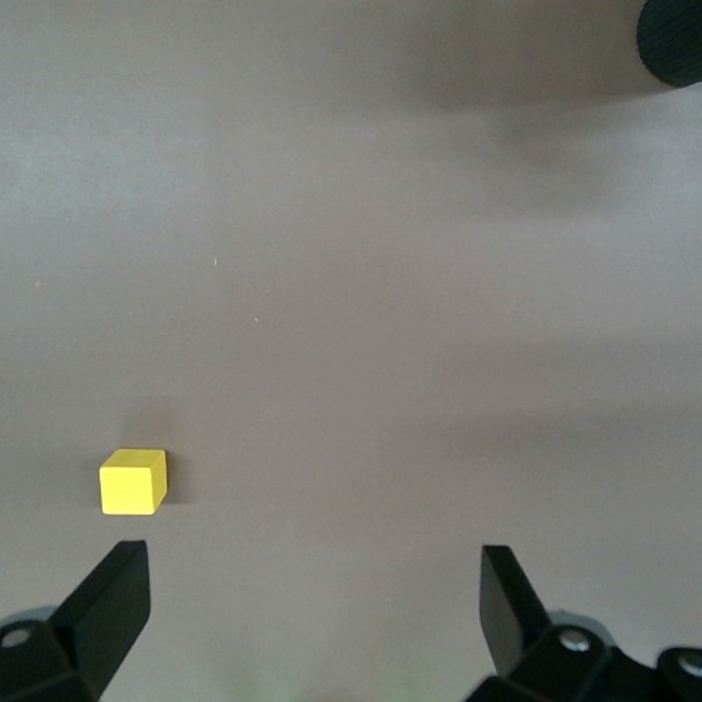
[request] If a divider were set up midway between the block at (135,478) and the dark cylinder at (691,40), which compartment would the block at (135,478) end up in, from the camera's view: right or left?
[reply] left
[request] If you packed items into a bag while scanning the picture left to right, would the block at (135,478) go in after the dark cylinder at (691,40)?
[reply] no
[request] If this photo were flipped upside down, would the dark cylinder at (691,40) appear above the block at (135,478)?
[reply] no
